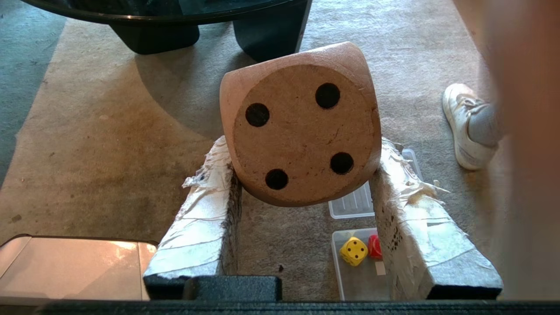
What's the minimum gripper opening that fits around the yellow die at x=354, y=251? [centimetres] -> about 5.4 cm
